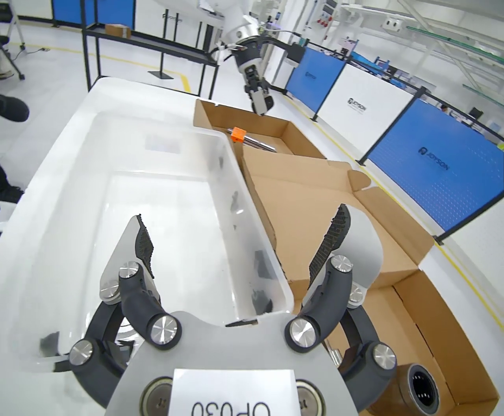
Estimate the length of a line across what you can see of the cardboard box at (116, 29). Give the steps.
Actual size ≈ 16.0 cm
Edge pixels: (105, 28), (131, 32)
Size in pixels = √((131 - 105)² + (32 - 28)²) = 26 px
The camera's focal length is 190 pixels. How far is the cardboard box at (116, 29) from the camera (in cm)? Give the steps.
Distance = focal length × actual size / size in pixels = 190 × 16.0 / 26 = 116.9 cm
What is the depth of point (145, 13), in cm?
335.7
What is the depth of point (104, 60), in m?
2.504
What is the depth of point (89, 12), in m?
2.524
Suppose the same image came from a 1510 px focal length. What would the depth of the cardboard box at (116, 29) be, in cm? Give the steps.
Distance = focal length × actual size / size in pixels = 1510 × 16.0 / 26 = 929.2 cm
